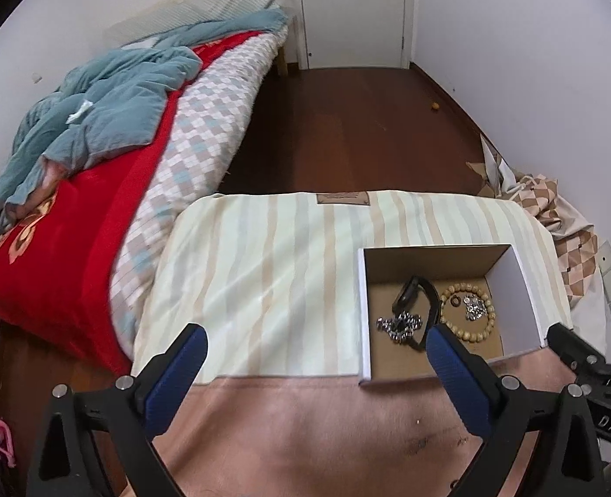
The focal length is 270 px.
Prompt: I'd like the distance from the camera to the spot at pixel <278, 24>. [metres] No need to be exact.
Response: 1.18

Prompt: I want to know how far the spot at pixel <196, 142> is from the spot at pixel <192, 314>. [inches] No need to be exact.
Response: 14

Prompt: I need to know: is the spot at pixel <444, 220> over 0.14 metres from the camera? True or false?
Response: True

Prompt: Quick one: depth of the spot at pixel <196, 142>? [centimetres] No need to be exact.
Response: 49

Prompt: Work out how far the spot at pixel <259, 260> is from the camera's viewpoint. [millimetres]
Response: 325

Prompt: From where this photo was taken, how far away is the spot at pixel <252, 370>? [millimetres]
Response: 244

